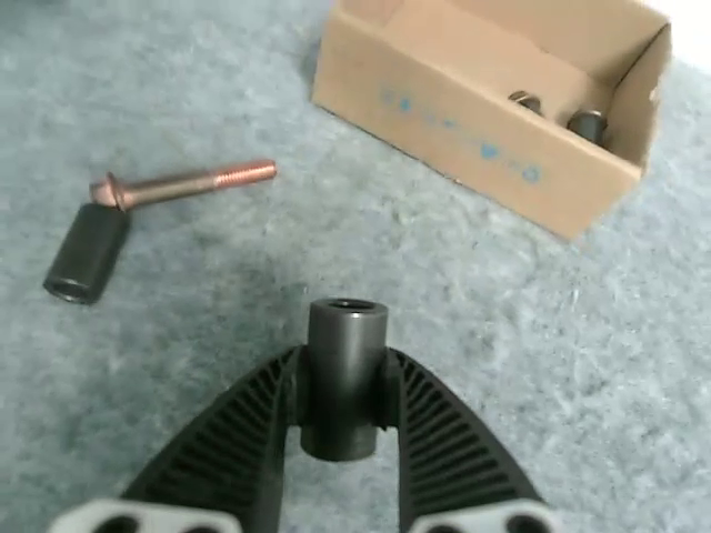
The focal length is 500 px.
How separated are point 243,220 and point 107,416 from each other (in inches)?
3.51

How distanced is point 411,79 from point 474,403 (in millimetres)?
139

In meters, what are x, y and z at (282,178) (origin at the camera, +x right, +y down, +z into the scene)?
(-0.039, -0.040, 0.226)

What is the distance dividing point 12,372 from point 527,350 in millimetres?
188

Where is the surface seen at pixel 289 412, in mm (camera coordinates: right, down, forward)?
(-17, 31, 107)

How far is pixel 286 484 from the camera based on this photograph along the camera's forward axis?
16.3 cm

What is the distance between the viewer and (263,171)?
21.9cm

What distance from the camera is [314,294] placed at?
0.200 meters

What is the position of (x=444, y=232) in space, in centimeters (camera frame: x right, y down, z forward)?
(3.6, -1.6, 23.3)

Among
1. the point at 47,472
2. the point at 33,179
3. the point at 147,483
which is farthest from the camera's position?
the point at 33,179

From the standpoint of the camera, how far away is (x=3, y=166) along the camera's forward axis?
0.647 feet

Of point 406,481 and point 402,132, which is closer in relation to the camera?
point 406,481

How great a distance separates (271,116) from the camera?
9.63 inches

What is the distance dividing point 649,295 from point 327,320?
19.7 cm

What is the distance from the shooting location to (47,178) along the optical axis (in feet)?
0.653

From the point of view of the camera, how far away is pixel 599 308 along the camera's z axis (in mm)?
232

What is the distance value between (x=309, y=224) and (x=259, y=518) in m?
0.150

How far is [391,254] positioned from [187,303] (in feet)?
0.283

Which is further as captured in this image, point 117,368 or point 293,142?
point 293,142

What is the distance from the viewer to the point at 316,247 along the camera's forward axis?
212 millimetres

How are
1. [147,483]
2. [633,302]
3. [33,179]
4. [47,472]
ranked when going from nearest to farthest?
[147,483] < [47,472] < [33,179] < [633,302]

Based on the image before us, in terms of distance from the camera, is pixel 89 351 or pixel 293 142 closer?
pixel 89 351

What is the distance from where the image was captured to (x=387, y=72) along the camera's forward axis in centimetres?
22.1
